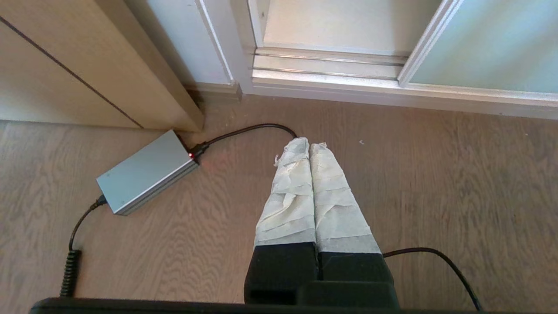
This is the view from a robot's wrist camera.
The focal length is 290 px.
I'm curious how wide the grey power brick @ 145,172 is.

10.9 cm

How long is it, the grey power brick @ 145,172?

21.1 cm

Estimate depth: the grey power brick @ 145,172.

66.6 cm

